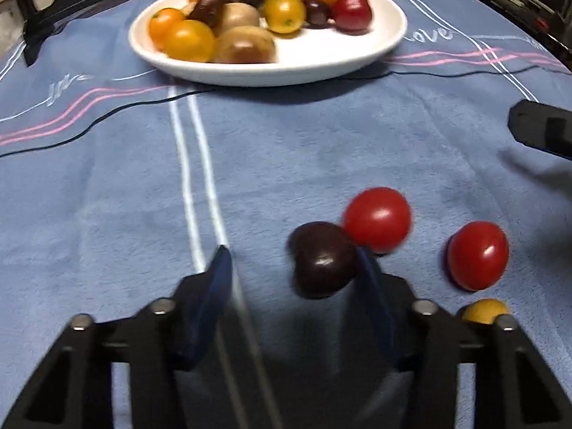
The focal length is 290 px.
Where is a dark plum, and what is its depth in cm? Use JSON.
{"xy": [323, 265], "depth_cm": 10.6}
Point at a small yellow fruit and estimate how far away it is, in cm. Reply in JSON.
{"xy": [484, 310], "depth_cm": 9.1}
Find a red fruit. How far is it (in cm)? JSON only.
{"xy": [378, 220], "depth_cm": 11.5}
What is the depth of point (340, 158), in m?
0.16
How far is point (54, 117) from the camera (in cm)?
18.3
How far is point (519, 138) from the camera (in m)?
0.09
